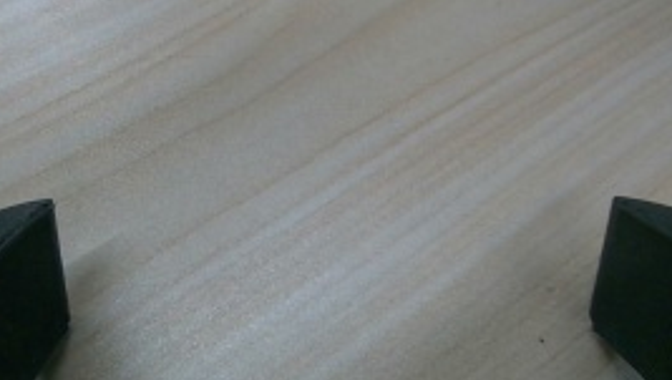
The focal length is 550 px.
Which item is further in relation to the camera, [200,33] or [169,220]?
[200,33]

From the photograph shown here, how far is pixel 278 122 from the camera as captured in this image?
0.389 ft

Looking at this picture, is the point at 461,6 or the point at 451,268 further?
the point at 461,6

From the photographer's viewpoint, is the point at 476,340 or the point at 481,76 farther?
the point at 481,76

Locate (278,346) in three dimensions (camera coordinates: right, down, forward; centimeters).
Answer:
(-1.1, 2.8, 9.8)

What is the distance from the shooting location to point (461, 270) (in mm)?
108

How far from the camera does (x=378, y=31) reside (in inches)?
5.23

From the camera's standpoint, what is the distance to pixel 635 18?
5.60 inches

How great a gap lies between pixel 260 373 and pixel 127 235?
0.037 metres

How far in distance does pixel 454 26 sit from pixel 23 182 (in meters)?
0.104

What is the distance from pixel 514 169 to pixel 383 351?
4.8 centimetres

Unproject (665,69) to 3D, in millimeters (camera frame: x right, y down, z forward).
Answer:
(77, -29, 136)

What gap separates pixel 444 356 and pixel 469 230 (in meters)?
0.026

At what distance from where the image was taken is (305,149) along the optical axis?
0.116 meters

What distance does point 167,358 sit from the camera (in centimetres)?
9.5

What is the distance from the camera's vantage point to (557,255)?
11.2cm

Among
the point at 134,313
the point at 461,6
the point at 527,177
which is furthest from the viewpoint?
the point at 461,6

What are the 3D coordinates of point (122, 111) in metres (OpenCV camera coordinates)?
(-0.047, -0.017, 0.116)

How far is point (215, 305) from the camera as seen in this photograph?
0.100 meters

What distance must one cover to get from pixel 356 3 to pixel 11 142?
86mm

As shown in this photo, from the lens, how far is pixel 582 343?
105mm

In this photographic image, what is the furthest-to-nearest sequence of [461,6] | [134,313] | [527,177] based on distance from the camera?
[461,6]
[527,177]
[134,313]
